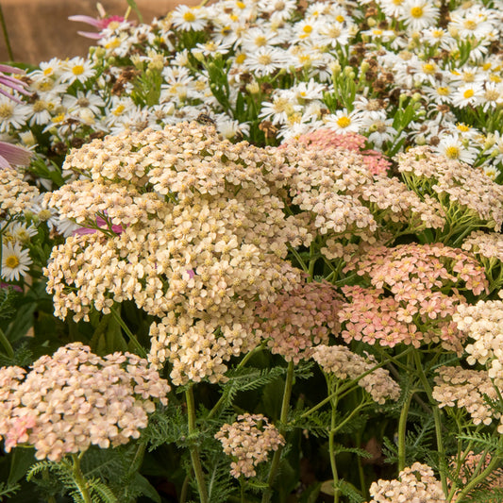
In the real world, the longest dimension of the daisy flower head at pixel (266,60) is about 3 centimeters.
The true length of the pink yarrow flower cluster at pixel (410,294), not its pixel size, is 6 centimeters.
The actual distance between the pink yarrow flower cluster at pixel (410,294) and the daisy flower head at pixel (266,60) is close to 32 centimeters.
